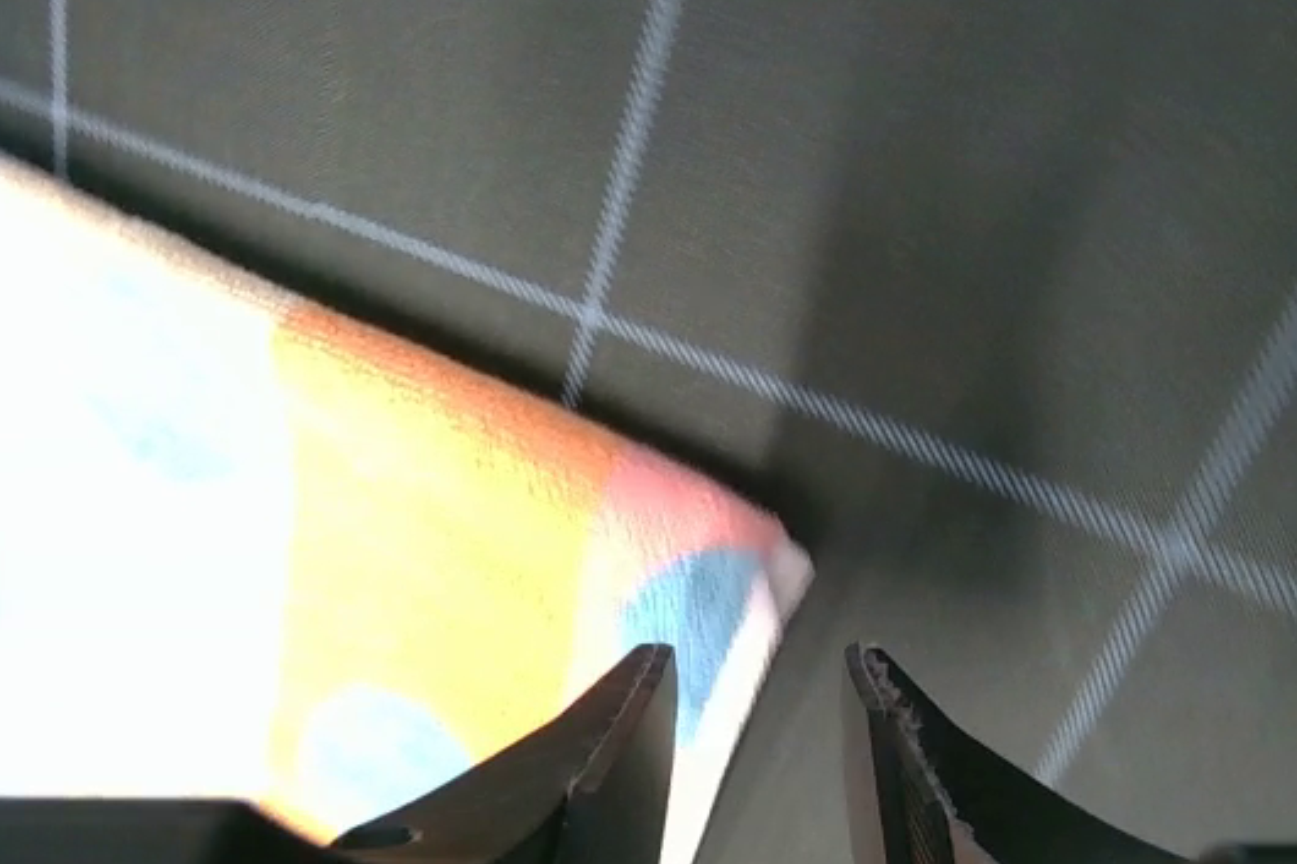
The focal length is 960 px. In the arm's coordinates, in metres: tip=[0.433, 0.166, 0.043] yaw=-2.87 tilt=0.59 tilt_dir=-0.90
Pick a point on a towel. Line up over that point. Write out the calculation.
Towel: at (304, 561)
Going straight down, the gripper lands at: (778, 626)
Offset right in the picture ≈ -0.096 m
Offset up in the picture ≈ 0.001 m
Picture right, in the arm's axes = (cos(yaw), sin(yaw)) = (cos(-2.87), sin(-2.87)) = (-0.963, -0.268)
Picture up, in the arm's axes = (-sin(yaw), cos(yaw)) = (0.268, -0.963)
Move = offset right × picture right + offset up × picture up = -0.096 × (-0.963, -0.268) + 0.001 × (0.268, -0.963) = (0.093, 0.025) m
Target = tip + move = (0.433, 0.166) + (0.093, 0.025) = (0.526, 0.191) m
Distance to move = √(0.093² + 0.025²) = 0.096 m
Already lined up (within 0.02 m)? 0.096 ≥ 0.02, so no
